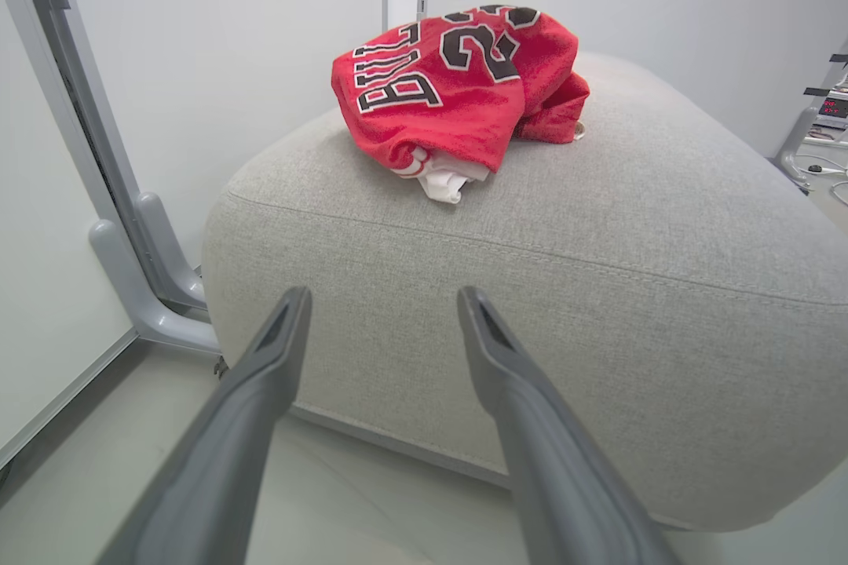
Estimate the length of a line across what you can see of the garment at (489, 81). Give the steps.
Physical span ≈ 18.7 cm
Endpoints: (361, 148), (575, 37)
Span in the image = sqrt((575 - 361)^2 + (148 - 37)^2) = 241 px
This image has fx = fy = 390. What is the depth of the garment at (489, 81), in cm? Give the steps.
Depth = focal length * physical span / span in the image = 390 * 18.7 / 241 = 30.3 cm
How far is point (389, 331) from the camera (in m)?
0.300
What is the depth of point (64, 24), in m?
0.401
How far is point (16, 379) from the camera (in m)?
0.411
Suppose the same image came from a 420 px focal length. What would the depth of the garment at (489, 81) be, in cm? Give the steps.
Depth = focal length * physical span / span in the image = 420 * 18.7 / 241 = 32.6 cm
